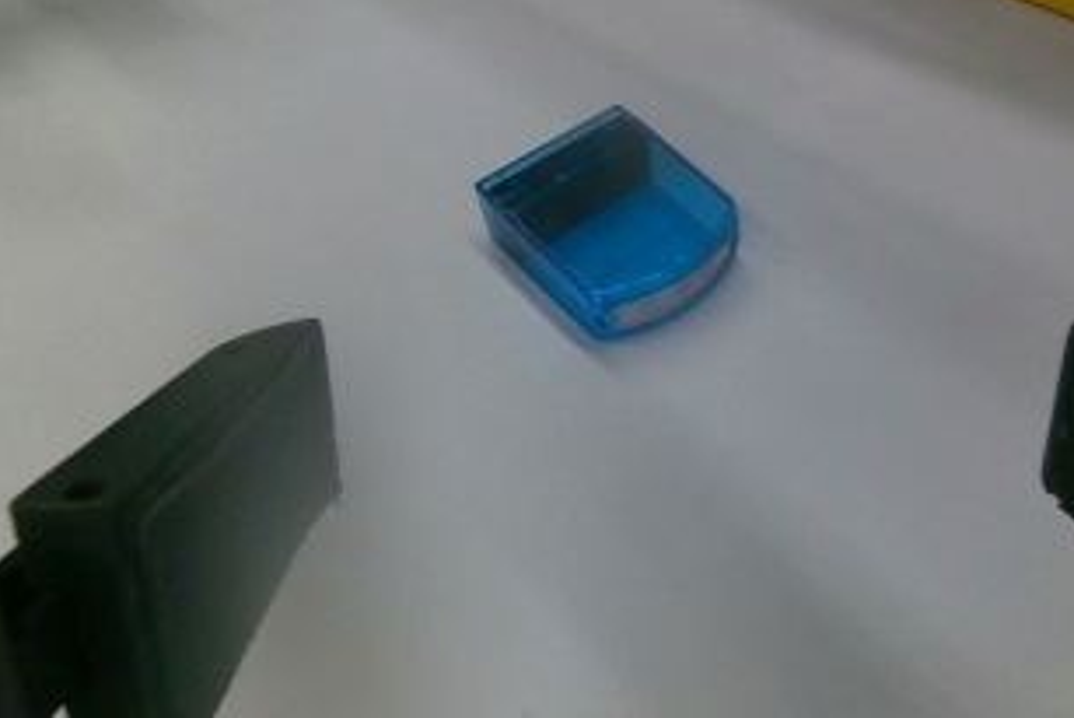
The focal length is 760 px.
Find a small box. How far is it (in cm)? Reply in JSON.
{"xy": [610, 222], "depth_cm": 19.7}
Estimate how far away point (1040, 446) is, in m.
0.164
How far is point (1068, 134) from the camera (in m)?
0.225
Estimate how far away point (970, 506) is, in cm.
15.8
